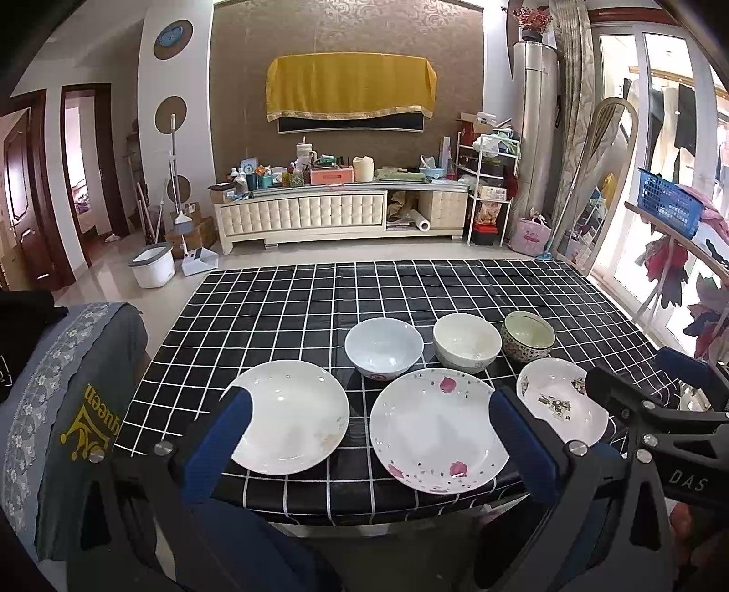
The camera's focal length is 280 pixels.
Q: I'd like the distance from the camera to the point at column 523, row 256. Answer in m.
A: It's roughly 1.848 m from the lens.
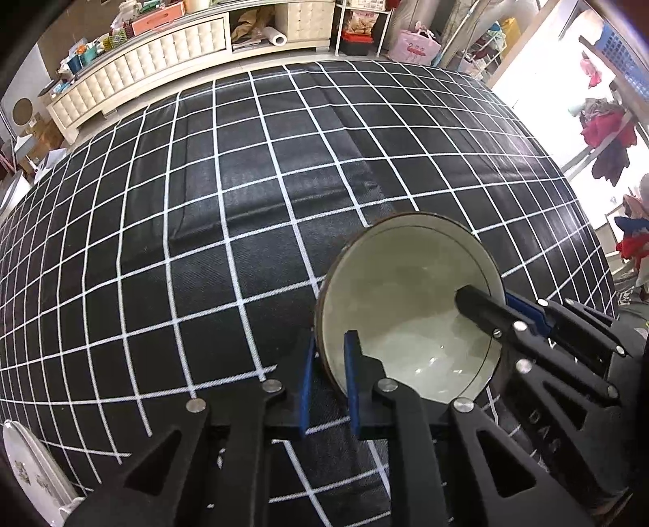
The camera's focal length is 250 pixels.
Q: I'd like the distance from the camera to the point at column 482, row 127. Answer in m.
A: It's roughly 0.267 m from the lens.
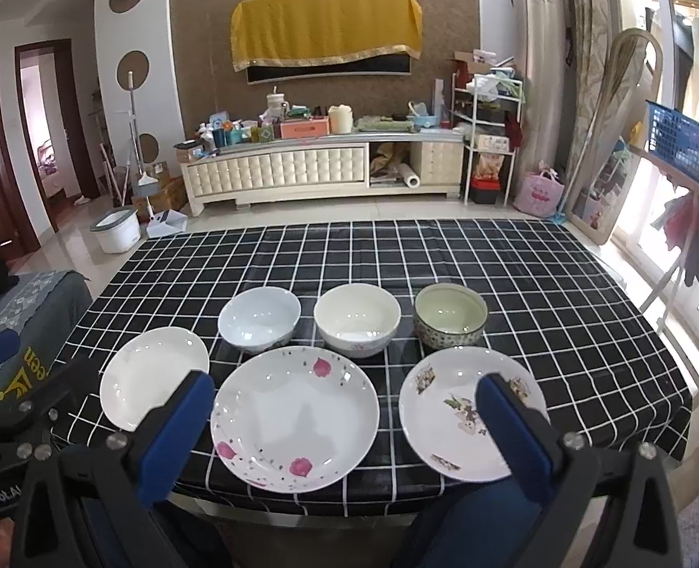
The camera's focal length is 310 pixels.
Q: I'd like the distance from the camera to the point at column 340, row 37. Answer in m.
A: It's roughly 1.459 m from the lens.
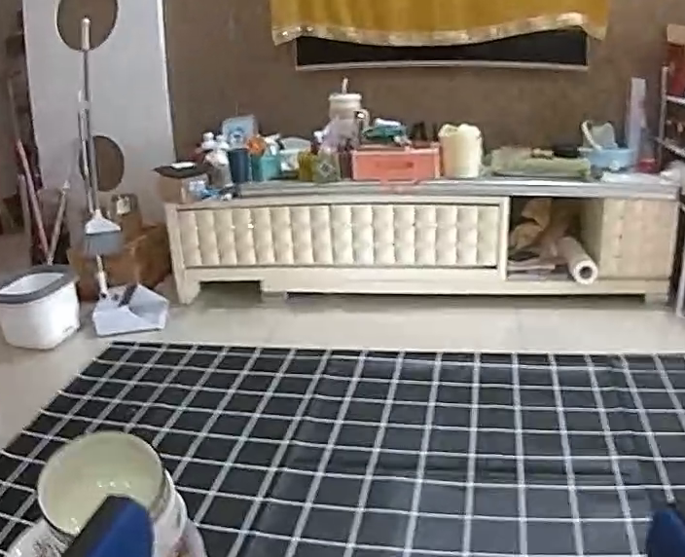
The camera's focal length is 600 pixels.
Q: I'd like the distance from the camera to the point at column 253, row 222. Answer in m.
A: It's roughly 1.984 m from the lens.
